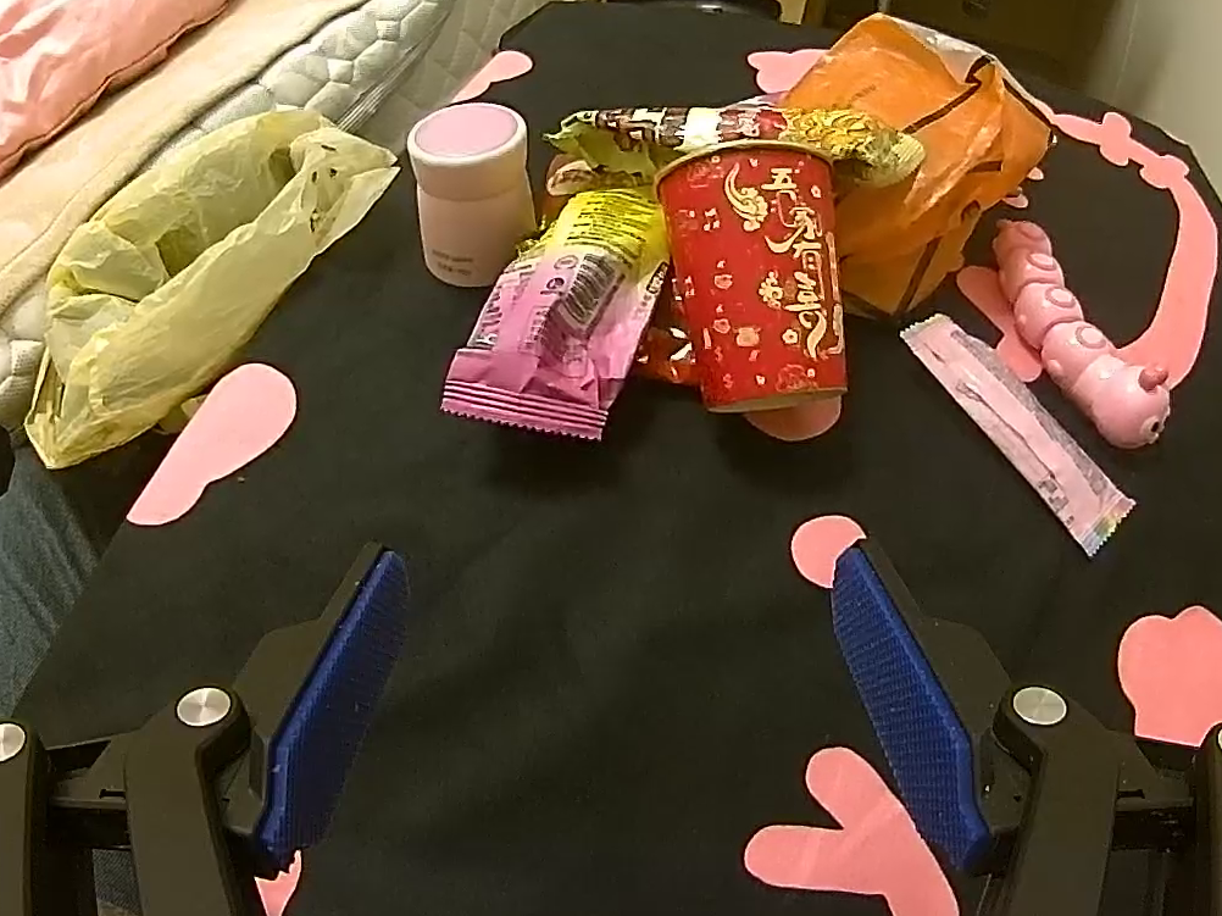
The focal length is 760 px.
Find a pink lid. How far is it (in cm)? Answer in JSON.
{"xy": [471, 137], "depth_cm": 29.6}
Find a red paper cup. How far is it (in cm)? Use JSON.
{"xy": [760, 278], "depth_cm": 24.2}
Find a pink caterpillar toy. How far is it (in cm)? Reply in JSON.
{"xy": [1083, 327], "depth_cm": 28.4}
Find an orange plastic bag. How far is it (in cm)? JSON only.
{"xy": [925, 156], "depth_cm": 29.1}
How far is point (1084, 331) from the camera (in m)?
0.281
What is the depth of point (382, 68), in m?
0.639
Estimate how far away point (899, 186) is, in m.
0.281
